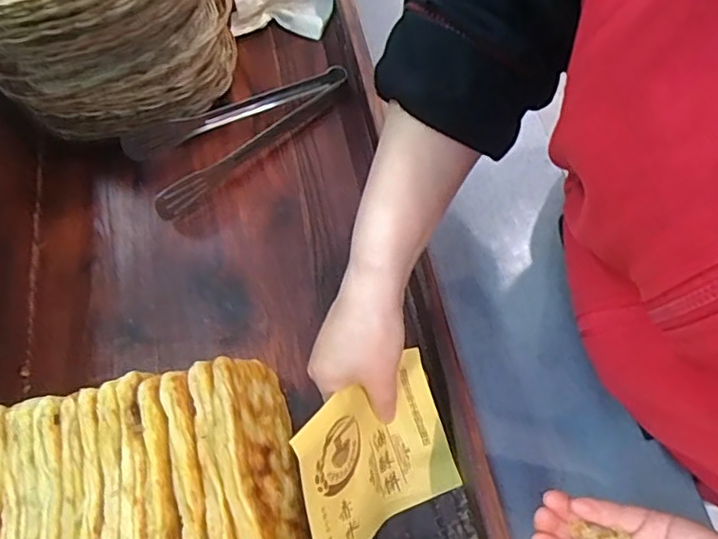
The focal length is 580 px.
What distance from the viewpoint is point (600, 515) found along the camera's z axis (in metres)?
0.36

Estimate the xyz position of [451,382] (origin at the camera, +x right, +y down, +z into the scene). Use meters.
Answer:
(0.066, 0.081, 0.413)

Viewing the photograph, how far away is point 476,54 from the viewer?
0.34m

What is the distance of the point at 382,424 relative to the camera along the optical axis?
425 millimetres

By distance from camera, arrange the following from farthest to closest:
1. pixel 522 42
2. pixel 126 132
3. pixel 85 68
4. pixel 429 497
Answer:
pixel 126 132
pixel 85 68
pixel 429 497
pixel 522 42

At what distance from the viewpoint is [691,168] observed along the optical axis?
19.1 centimetres

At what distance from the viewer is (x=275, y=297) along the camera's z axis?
514 millimetres

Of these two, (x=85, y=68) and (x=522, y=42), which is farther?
(x=85, y=68)

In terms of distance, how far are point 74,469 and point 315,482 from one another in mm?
161

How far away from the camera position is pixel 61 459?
1.262ft

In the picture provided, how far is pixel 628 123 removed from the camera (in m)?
0.21

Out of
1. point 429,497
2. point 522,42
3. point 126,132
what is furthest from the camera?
point 126,132

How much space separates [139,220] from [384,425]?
0.30 meters

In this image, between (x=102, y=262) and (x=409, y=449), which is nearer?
(x=409, y=449)

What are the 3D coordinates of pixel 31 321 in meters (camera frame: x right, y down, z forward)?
(-0.275, 0.043, 0.486)

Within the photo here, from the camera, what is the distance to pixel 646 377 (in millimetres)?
291

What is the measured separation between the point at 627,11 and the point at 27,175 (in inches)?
20.82

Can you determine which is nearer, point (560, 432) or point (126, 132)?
point (560, 432)

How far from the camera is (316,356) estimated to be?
1.271 feet

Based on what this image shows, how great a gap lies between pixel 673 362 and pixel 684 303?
0.204ft

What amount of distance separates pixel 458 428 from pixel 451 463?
0.05 m

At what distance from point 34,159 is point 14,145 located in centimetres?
2.1

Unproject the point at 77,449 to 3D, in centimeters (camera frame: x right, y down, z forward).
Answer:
(-18.8, 12.0, 38.7)
